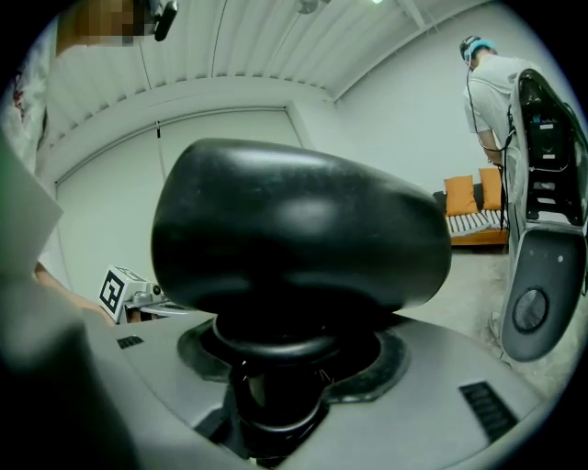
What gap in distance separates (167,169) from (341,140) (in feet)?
7.750

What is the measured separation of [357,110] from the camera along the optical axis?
178.8 centimetres

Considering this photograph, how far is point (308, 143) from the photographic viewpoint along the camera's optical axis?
1705 mm

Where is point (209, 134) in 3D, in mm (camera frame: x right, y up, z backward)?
(-942, 1102, -1281)

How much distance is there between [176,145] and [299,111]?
5.325 ft

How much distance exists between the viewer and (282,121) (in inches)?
67.79

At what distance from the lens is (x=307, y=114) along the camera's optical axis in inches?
65.72

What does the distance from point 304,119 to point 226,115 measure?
1.043 metres

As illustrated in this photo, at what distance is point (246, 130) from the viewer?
147.8cm

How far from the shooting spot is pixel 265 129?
1594 millimetres

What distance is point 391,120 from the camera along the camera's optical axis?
4.760ft

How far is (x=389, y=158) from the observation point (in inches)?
68.95

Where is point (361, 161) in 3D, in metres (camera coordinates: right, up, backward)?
(1.202, 1.185, -2.104)

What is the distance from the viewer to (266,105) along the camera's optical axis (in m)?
1.575

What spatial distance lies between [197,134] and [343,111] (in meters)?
2.402

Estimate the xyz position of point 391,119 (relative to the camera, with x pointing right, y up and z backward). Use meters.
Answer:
(1.466, 1.613, -1.444)
